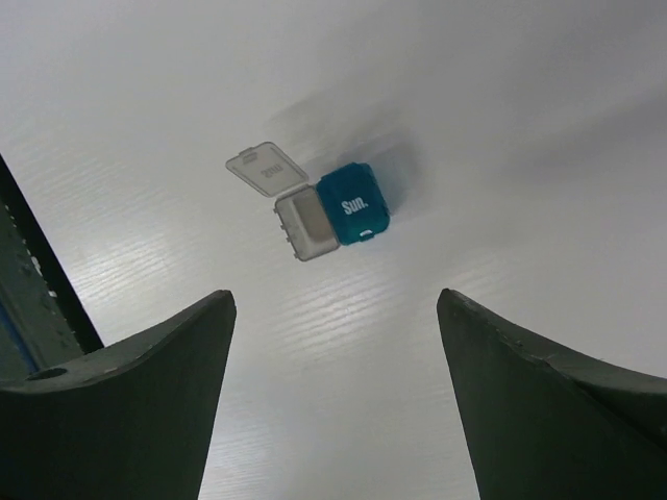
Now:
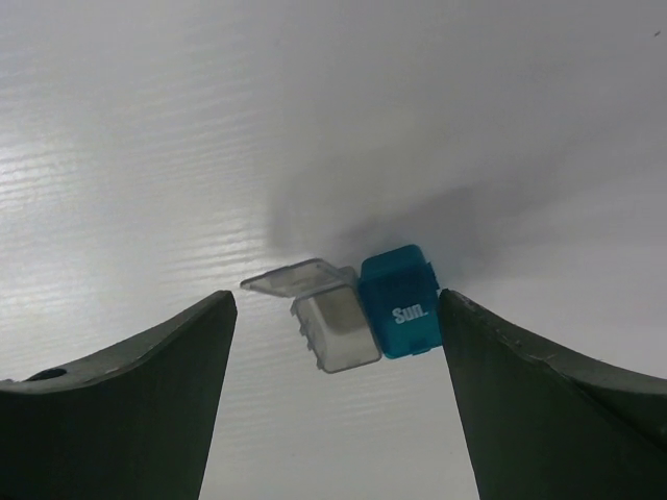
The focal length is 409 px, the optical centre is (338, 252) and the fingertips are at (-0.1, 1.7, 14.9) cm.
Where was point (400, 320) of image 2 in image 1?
[348, 211]
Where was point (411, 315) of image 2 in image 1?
[355, 206]
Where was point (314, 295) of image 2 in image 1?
[290, 197]
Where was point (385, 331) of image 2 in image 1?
[339, 224]
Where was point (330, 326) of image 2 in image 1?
[309, 234]
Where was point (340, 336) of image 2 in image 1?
[315, 242]
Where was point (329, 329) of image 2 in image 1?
[308, 236]
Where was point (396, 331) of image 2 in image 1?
[347, 222]
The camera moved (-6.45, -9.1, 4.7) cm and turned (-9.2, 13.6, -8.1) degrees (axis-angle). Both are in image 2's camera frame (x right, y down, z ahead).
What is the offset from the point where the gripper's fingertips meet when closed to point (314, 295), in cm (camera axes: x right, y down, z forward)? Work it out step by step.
Same point in image 1: (290, 197)
Lens distortion: small
With the camera's turn undone = (290, 197) rotated by (9.2, -13.6, 8.1) degrees = (197, 108)
Parallax in y = 108 - 295 = -187 px
Pixels from centre = 108 - 252 = -144 px
Depth = (focal length · move down - pixels from centre · move ahead) / parallax = (409 · (-9.1) - (-144) · 4.7) / (-187) = (-3721.9 - (-676.8)) / (-187) = -3045.1 / (-187) = 16.3 cm
Right of the camera = (x - centre x) · depth / focal length = (314 - 338) · 16.3 / 409 = -1.0 cm
Down from the camera = (y - centre y) · depth / focal length = (295 - 252) · 16.3 / 409 = 1.7 cm
Offset = (right, down, depth) - fingertips = (-1.0, 1.7, 16.3) - (-0.1, 1.7, 14.9) = (-0.9, 0.0, 1.4) cm
If I closed now, would that point be between the fingertips? maybe
